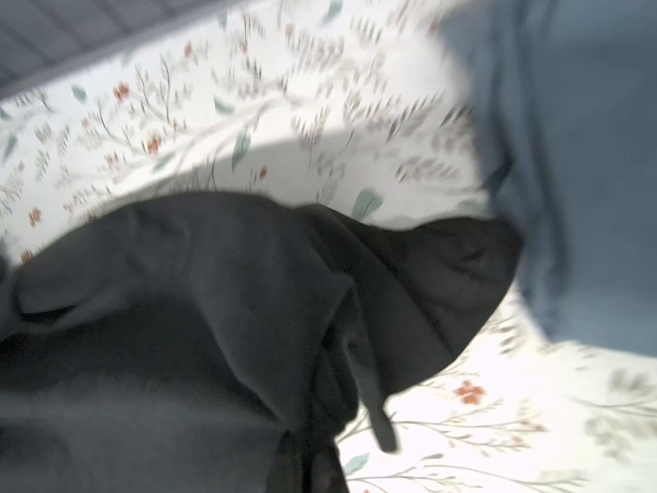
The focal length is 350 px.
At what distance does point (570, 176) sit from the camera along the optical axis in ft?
0.585

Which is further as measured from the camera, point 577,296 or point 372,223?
point 372,223

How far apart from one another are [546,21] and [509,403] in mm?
198

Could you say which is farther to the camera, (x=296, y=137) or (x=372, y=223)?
(x=296, y=137)

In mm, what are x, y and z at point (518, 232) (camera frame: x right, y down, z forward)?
(110, -7, 212)

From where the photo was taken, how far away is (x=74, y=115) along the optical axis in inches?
13.86

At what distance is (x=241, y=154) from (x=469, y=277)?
0.199 m

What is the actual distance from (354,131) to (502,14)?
11.2cm

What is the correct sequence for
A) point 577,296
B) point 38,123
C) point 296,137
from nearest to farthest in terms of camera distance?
point 577,296 < point 296,137 < point 38,123

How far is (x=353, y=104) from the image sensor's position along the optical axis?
0.921ft

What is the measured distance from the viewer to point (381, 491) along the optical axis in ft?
0.722

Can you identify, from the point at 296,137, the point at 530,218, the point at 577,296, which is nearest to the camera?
the point at 577,296

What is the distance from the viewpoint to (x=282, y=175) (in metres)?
0.282

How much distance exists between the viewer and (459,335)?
0.702 feet

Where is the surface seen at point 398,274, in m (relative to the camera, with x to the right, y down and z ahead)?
(0.043, 0.017, 0.224)

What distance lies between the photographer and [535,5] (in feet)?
0.629

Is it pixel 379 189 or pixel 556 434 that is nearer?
pixel 556 434

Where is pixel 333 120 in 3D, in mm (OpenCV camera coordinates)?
(3, -94, 282)

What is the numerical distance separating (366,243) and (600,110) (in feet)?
0.442

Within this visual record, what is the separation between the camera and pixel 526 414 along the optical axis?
0.695ft

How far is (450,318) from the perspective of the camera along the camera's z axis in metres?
0.215

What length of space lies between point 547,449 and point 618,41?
0.205 metres

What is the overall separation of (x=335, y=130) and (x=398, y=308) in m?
0.143
